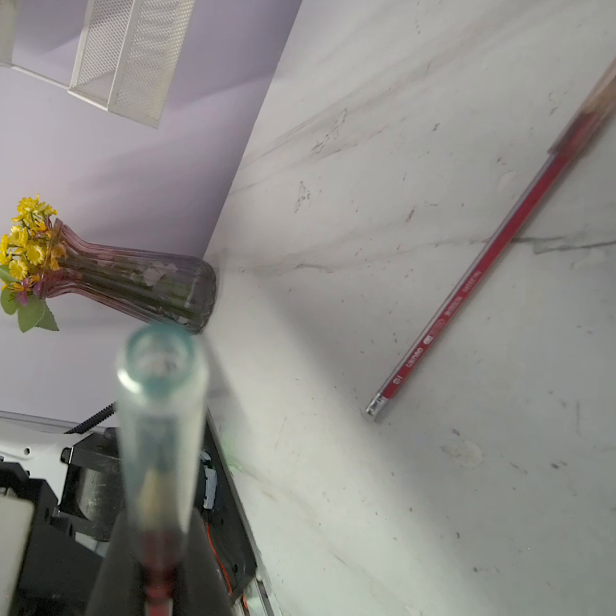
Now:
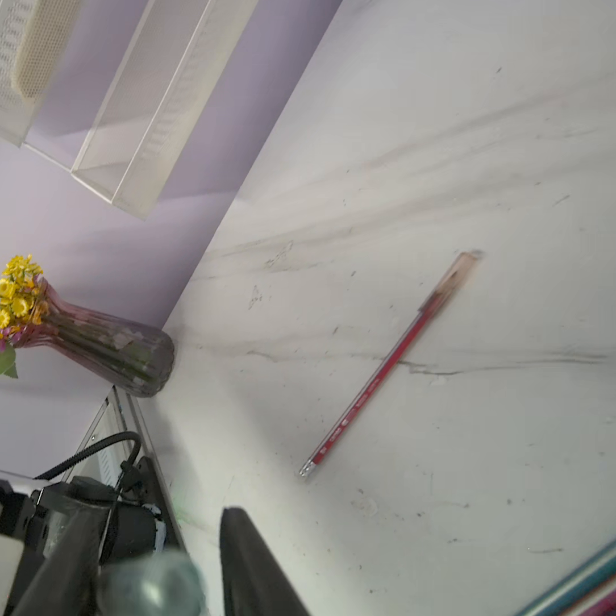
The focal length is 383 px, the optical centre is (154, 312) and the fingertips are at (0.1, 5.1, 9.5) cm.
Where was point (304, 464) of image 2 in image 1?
[372, 399]
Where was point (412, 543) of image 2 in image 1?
[543, 506]
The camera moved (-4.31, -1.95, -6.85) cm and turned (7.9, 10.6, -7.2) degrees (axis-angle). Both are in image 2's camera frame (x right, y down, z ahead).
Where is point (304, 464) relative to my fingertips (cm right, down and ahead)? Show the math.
Match in image 1: (372, 399)
Lens distortion: small
Corrected for the turn = (372, 399) rotated by (-7.9, -10.6, 7.2) degrees = (279, 469)
Disparity in x = 279 - 304 = -25 px
Pixels from centre = 279 - 154 = 125 px
Depth = (focal length * move right - pixels from centre * move ahead) / disparity = (383 * (-4.31) - 125 * (-6.85)) / (-25) = (-1650.73 - (-856.25)) / (-25) = -794.48 / (-25) = 31.8 cm
Right of the camera ~ 12.5 cm
Down from the camera ~ 11.8 cm
Offset = (right, down, depth) - fingertips = (12.5, 11.8, 31.8) - (0.1, 5.1, 9.5) = (12.4, 6.7, 22.3) cm
Between the fingers? no
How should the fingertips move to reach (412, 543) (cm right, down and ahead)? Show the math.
Match in image 1: (543, 506)
Lens distortion: small, but non-square pixels can throw off triangulation
Depth by eye ~ 23.8 cm
Right of the camera ~ 16.1 cm
Down from the camera ~ 13.4 cm
Offset = (right, down, depth) - fingertips = (16.1, 13.4, 23.8) - (0.1, 5.1, 9.5) = (16.0, 8.3, 14.3) cm
Between the fingers? no
